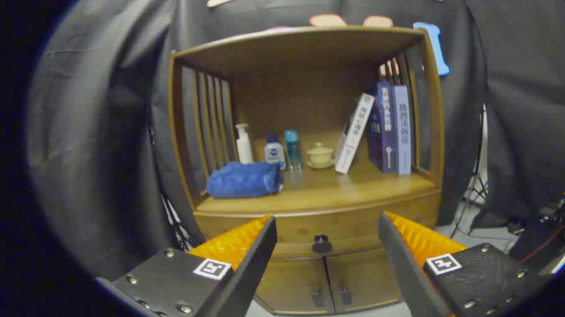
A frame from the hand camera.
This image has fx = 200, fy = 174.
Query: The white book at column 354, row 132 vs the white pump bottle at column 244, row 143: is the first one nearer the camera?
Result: Yes.
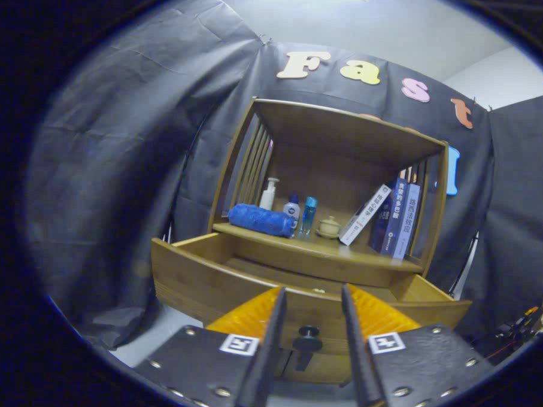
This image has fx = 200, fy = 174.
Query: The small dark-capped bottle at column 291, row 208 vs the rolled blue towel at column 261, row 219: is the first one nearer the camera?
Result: No.
